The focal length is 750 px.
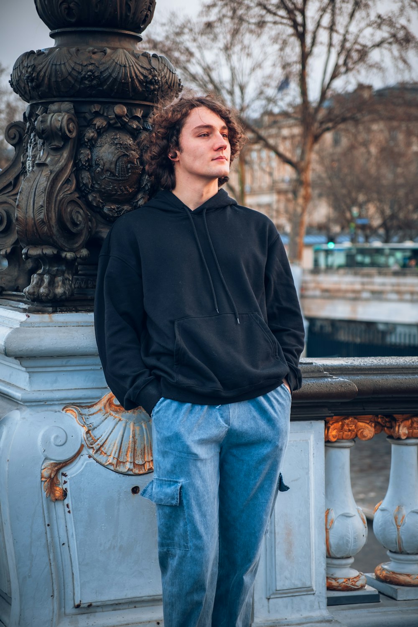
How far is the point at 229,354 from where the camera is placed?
230 centimetres

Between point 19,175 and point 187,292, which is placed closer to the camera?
point 187,292

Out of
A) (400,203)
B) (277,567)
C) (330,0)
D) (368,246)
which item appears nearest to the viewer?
(277,567)

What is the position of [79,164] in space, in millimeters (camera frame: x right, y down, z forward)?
(-468, -539, 2709)

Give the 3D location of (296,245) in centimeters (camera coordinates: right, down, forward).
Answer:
(308, -242, 2655)

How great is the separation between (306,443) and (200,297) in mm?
912

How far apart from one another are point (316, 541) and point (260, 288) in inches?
43.0

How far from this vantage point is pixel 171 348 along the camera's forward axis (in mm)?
2291

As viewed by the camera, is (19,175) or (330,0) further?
(330,0)

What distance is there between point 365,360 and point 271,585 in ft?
3.43

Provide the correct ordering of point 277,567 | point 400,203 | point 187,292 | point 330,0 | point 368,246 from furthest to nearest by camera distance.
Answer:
1. point 400,203
2. point 368,246
3. point 330,0
4. point 277,567
5. point 187,292

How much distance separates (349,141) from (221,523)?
27.8 meters

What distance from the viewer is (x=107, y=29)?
275 centimetres

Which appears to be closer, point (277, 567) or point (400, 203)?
point (277, 567)

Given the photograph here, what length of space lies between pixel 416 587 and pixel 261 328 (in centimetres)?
154

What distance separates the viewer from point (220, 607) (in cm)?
254

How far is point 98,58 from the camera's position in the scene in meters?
2.66

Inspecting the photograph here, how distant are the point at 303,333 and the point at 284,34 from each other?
2180cm

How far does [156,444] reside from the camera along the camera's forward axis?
7.65 feet

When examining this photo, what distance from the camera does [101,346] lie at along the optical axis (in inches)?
97.4

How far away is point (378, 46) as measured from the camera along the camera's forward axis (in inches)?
867

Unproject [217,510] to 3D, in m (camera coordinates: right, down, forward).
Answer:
(0.03, 0.62, 2.38)

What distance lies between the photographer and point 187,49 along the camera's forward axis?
77.6ft
